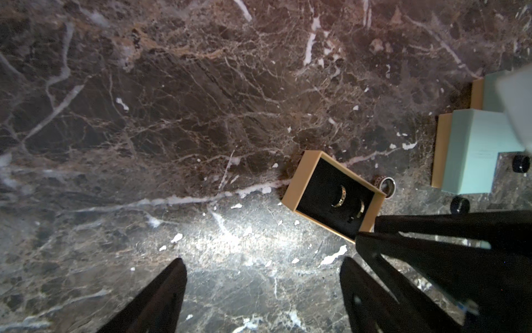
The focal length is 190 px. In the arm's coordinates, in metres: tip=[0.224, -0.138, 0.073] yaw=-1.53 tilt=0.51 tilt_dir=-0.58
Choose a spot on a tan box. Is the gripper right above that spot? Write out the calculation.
Tan box: at (291, 200)
Spot straight below the gripper: (238, 222)
Gap right in the image ≈ 0.040 m
Gap up in the image ≈ 0.017 m
Image right, in the arm's axes = (cos(yaw), sin(yaw)) = (cos(-1.53), sin(-1.53)) = (0.041, -0.999)
Image up, in the arm's axes = (-sin(yaw), cos(yaw)) = (0.999, 0.041)
Move = gap right * image right + gap up * image up = 0.040 * (0.041, -0.999) + 0.017 * (0.999, 0.041) = (0.019, -0.039) m
Goal = tip + move = (0.224, -0.138) + (0.019, -0.039) = (0.243, -0.177) m
Length of the move = sqrt(0.019^2 + (-0.039)^2) = 0.043 m
Lined up (within 0.02 m)? 0.043 >= 0.02, so no
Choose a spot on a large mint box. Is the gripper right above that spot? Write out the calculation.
Large mint box: at (483, 136)
Spot straight below the gripper: (238, 222)
Gap right in the image ≈ 0.242 m
Gap up in the image ≈ 0.065 m
Image right, in the arm's axes = (cos(yaw), sin(yaw)) = (cos(-1.53), sin(-1.53)) = (0.041, -0.999)
Image up, in the arm's axes = (-sin(yaw), cos(yaw)) = (0.999, 0.041)
Move = gap right * image right + gap up * image up = 0.242 * (0.041, -0.999) + 0.065 * (0.999, 0.041) = (0.075, -0.239) m
Goal = tip + move = (0.224, -0.138) + (0.075, -0.239) = (0.299, -0.377) m
Length of the move = sqrt(0.075^2 + (-0.239)^2) = 0.250 m
Lined up (within 0.02 m)? 0.250 >= 0.02, so no
